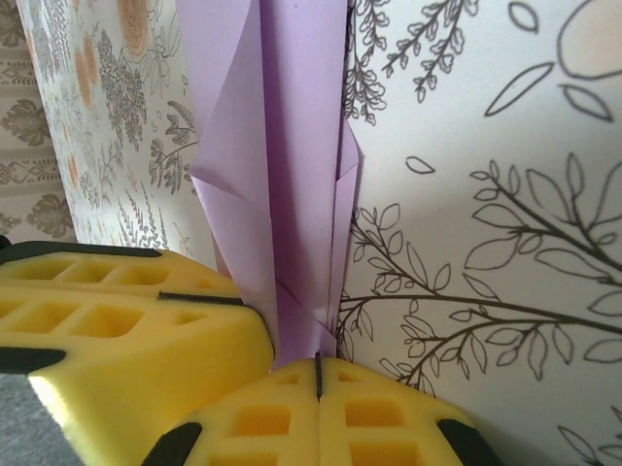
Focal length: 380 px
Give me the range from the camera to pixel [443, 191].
0.060 m.

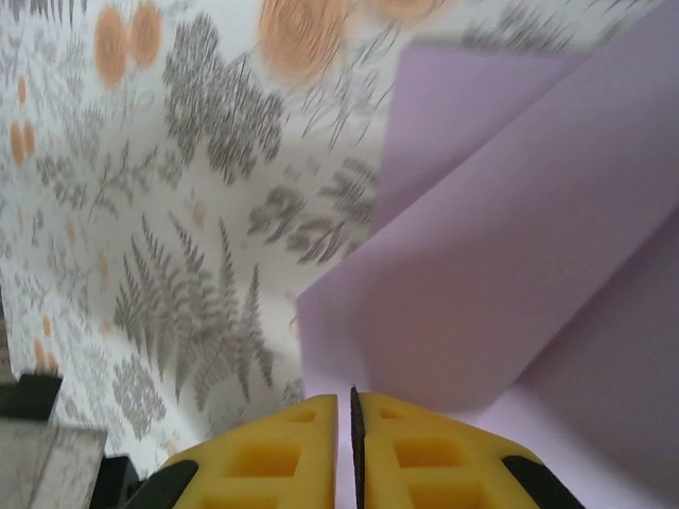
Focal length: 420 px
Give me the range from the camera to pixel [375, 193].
0.121 m.

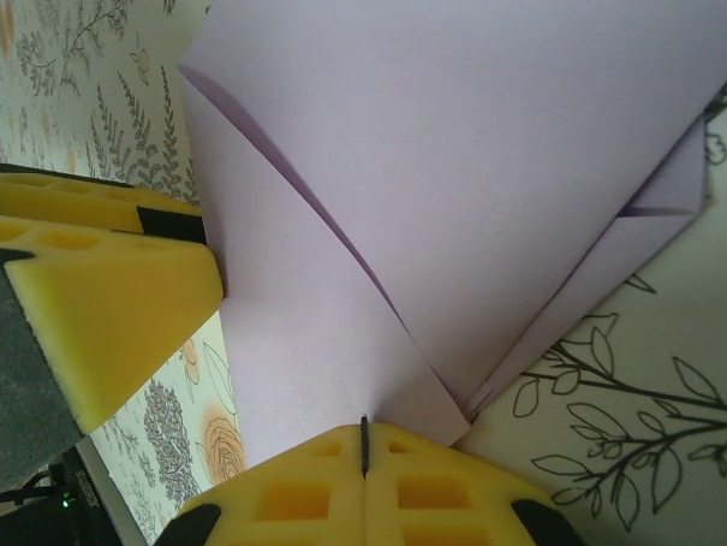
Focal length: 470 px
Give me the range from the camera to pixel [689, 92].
0.050 m.

